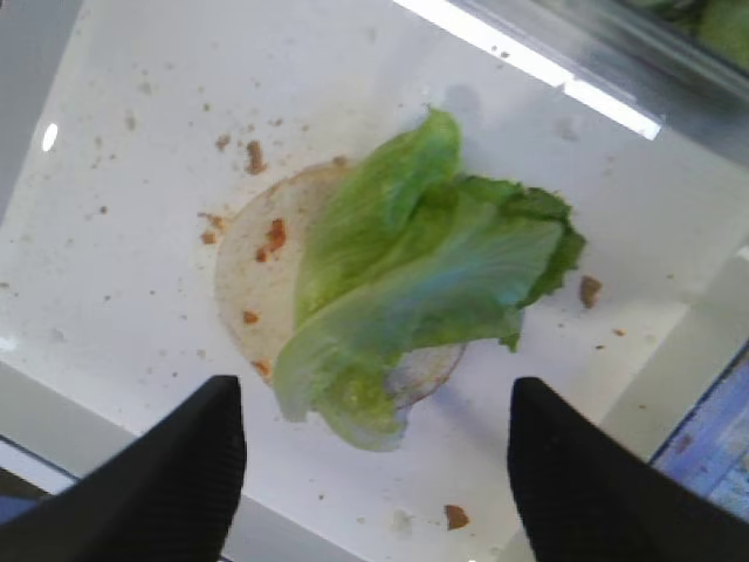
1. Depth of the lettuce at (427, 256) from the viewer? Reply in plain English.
Depth: 163 millimetres.
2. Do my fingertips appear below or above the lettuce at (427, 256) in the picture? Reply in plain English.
The fingertips appear below the lettuce at (427, 256) in the picture.
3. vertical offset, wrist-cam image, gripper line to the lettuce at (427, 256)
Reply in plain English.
It's 16 millimetres up.
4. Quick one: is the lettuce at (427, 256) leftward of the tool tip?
no
